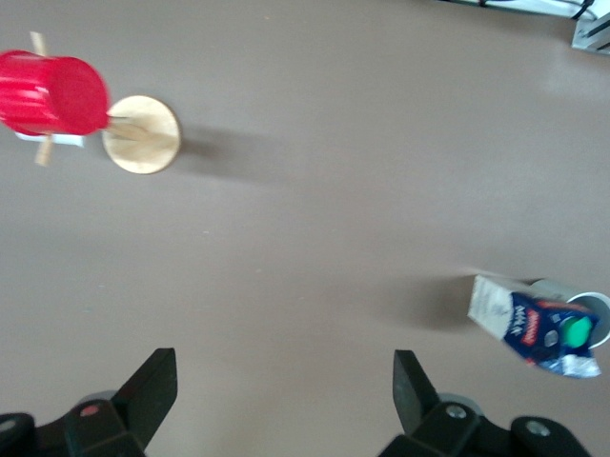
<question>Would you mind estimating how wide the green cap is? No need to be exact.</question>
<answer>about 3 cm</answer>
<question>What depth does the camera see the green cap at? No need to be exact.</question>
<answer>about 42 cm</answer>
